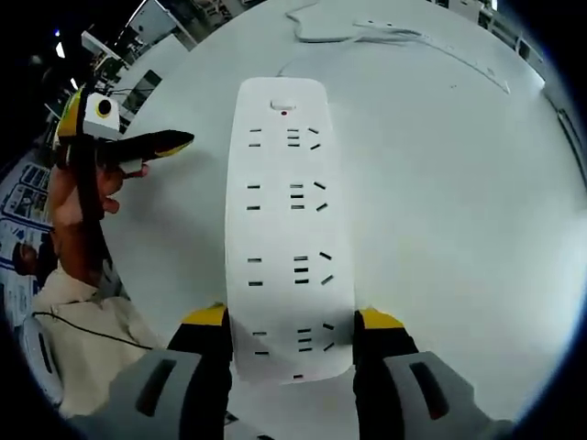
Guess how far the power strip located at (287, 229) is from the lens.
The camera's distance to the power strip located at (287, 229) comes out to 0.100 metres.
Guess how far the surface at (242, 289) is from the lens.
The camera's distance to the surface at (242, 289) comes out to 0.092 metres.
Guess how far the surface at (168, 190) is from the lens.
The camera's distance to the surface at (168, 190) comes out to 0.199 metres.
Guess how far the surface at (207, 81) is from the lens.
The camera's distance to the surface at (207, 81) comes out to 0.236 metres.
